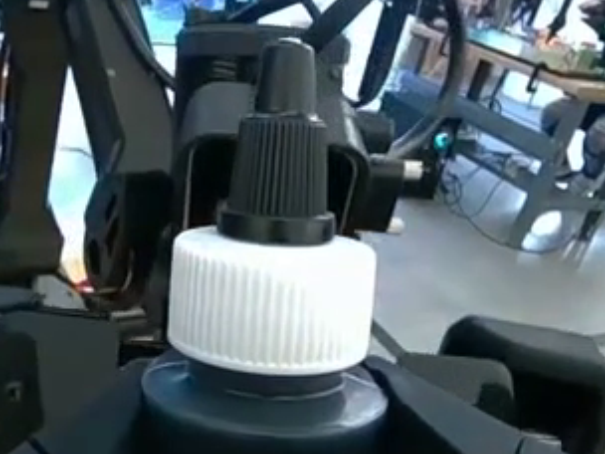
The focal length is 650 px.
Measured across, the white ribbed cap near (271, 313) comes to 1.6 cm.
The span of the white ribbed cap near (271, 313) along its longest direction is 2.7 cm.
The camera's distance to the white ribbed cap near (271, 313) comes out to 8.1 cm.
